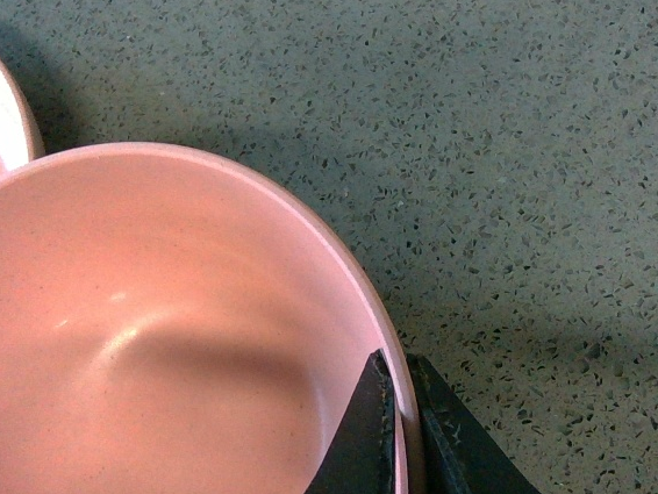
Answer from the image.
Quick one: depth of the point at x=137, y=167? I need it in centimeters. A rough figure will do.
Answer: 10
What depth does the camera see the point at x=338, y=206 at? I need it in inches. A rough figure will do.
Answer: 6
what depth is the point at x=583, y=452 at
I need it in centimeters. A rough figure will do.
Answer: 13
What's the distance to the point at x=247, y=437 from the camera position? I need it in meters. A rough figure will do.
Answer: 0.13
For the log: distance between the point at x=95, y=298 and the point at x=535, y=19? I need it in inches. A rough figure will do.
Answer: 7
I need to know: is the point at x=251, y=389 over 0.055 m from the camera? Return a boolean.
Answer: true
